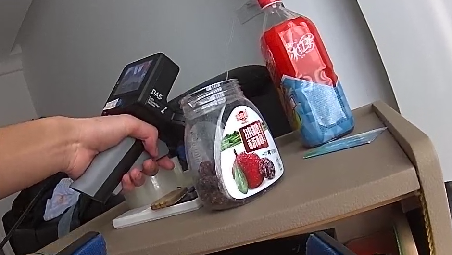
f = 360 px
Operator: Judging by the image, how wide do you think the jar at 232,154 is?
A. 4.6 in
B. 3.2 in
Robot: B
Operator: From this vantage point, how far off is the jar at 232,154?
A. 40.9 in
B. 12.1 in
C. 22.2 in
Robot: B
